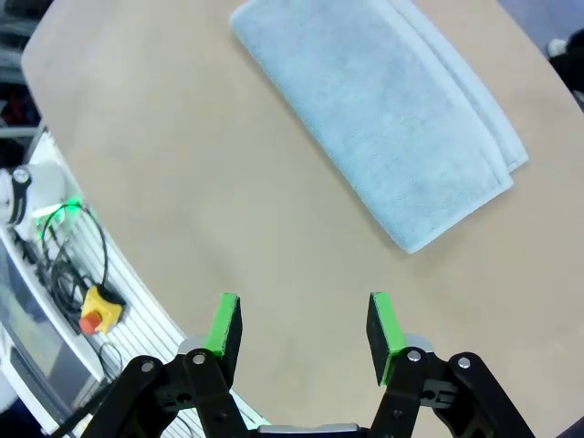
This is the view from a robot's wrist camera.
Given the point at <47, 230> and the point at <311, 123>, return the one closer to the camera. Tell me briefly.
The point at <311, 123>, by the look of it.

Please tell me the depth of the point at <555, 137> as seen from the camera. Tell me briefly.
Close to 285 millimeters.

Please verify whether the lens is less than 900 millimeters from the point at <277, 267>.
yep

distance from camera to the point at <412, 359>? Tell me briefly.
Looks like 97 millimeters.

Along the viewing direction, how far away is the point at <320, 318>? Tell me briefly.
That's 389 millimeters.

